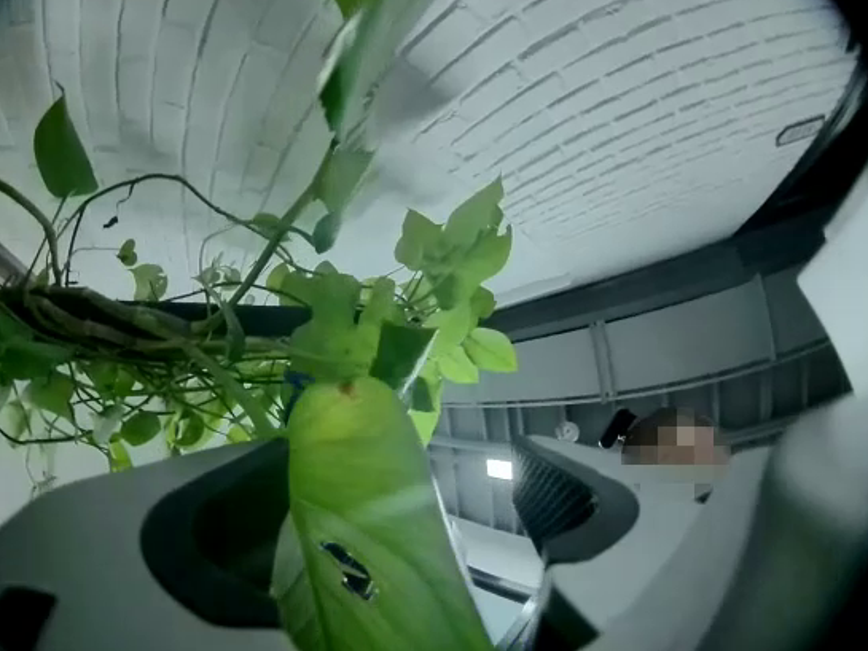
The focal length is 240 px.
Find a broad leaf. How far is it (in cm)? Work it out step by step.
Position in the image: (488, 347)
Edges: (464, 350), (513, 350)
Apparent size = 513 - 464 = 49 px
True size ~ 14.0 cm
Depth = focal length * true size / apparent size = 240 * 14.0 / 49 = 68.6 cm
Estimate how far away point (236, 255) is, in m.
0.703
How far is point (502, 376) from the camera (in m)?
2.226
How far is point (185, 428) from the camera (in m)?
0.272
